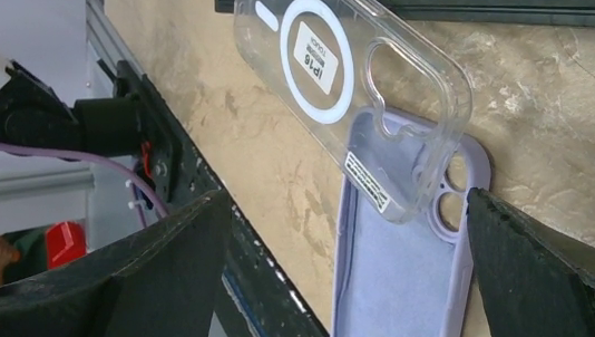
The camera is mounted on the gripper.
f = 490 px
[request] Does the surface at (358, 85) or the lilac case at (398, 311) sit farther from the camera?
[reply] lilac case at (398, 311)
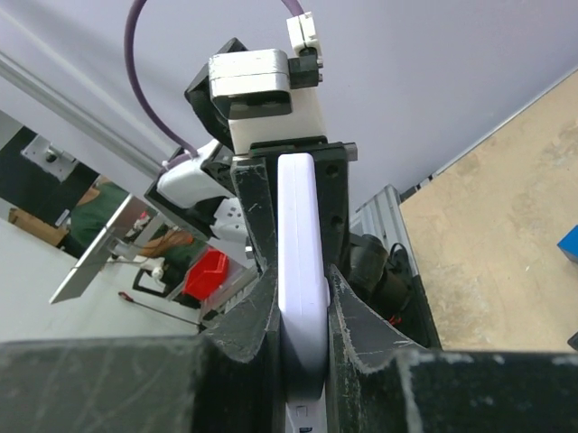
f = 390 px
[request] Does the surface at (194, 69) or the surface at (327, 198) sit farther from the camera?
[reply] surface at (194, 69)
